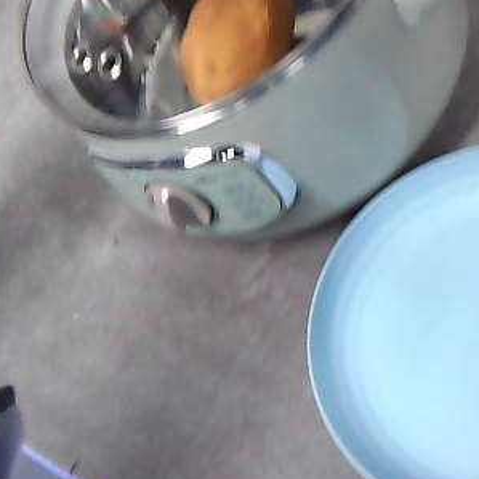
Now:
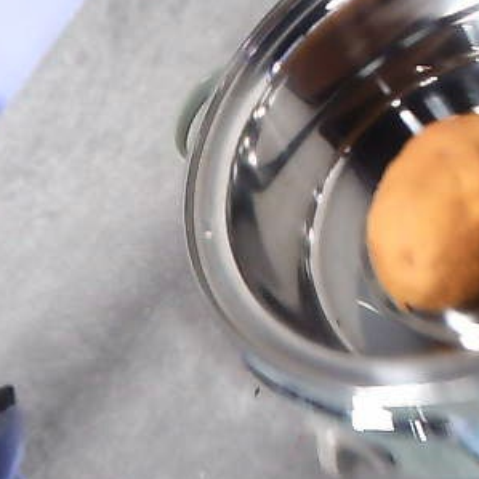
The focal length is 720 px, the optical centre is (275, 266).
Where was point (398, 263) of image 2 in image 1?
[205, 77]
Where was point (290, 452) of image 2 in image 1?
[147, 276]
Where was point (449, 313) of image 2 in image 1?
hidden
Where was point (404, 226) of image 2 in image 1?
[204, 45]
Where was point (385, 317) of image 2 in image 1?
hidden
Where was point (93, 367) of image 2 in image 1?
out of view
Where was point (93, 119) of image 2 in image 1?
out of view
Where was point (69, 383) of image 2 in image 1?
out of view
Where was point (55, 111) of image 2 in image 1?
out of view
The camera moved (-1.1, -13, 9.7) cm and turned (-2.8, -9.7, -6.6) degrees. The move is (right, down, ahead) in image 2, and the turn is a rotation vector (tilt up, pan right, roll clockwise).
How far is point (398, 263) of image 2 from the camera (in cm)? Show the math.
Match in image 1: (205, 77)
Lens distortion: small
Corrected for the turn = (205, 77) rotated by (2.8, 9.7, 6.6) degrees = (351, 39)
Shift in y = 39 - 263 = -224 px
Pixels from centre = 39 - 266 = -227 px
Depth = (focal length · move down - pixels from centre · move ahead) / shift = (720 · (-13) - (-227) · 9.7) / (-224) = (-9360 - (-2201.9)) / (-224) = -7158.1 / (-224) = 32.0 cm
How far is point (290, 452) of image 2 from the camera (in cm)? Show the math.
Match in image 1: (147, 276)
Lens distortion: small
Corrected for the turn = (147, 276) rotated by (2.8, 9.7, 6.6) degrees = (272, 233)
Shift in y = 233 - 452 = -219 px
Pixels from centre = 233 - 266 = -33 px
Depth = (focal length · move down - pixels from centre · move ahead) / shift = (720 · (-13) - (-33) · 9.7) / (-219) = (-9360 - (-320.1)) / (-219) = -9039.9 / (-219) = 41.3 cm
